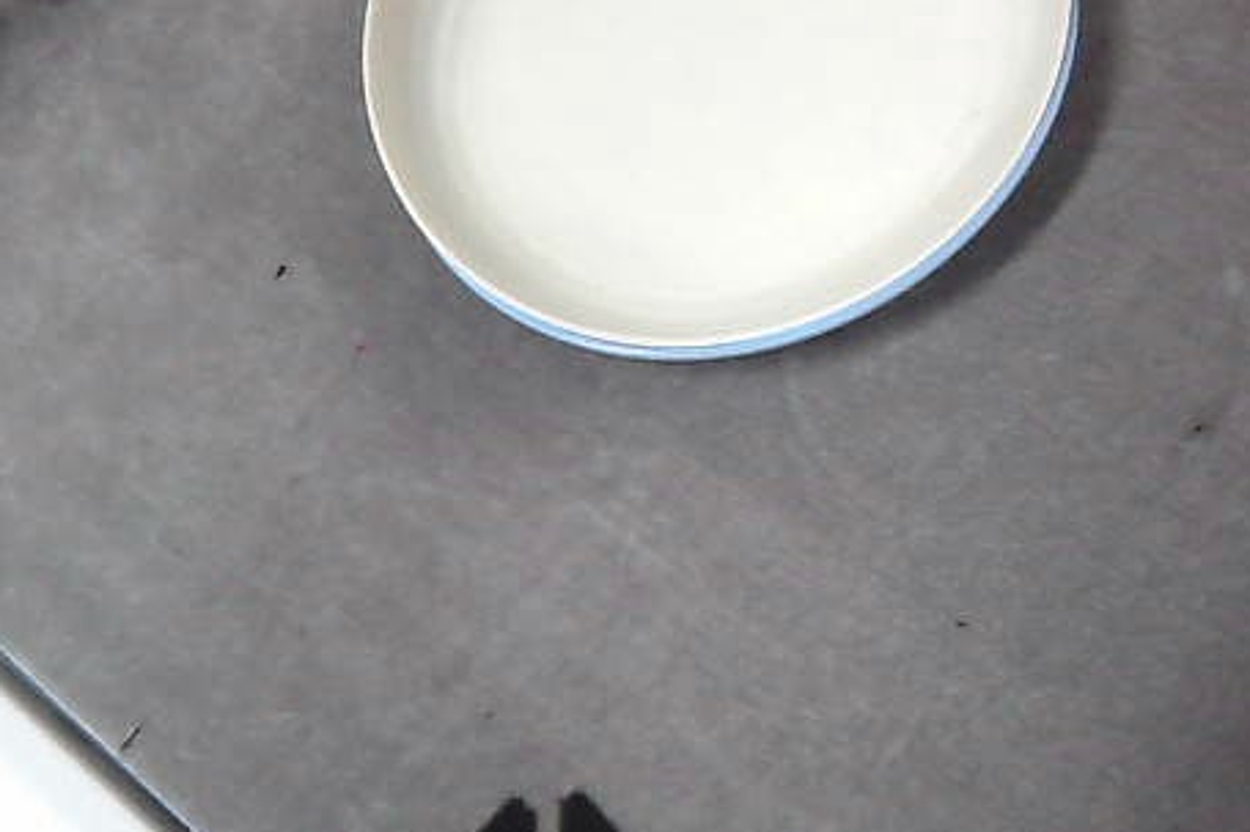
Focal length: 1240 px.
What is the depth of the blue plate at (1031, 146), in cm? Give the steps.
Real span ≈ 19.6 cm
Edge pixels: (369, 123), (1053, 123)
Span in the image = 1053 - 369 = 684 px
Distance from the camera = focal length · real span / span in the image = 1240 · 19.6 / 684 = 35.5 cm
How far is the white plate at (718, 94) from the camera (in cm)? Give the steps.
Real span ≈ 19.6 cm
Edge pixels: (369, 123), (1053, 123)
Span in the image = 1053 - 369 = 684 px
Distance from the camera = focal length · real span / span in the image = 1240 · 19.6 / 684 = 35.5 cm
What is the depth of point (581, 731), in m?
0.34
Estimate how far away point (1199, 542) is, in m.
0.31
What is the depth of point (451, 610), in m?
0.36
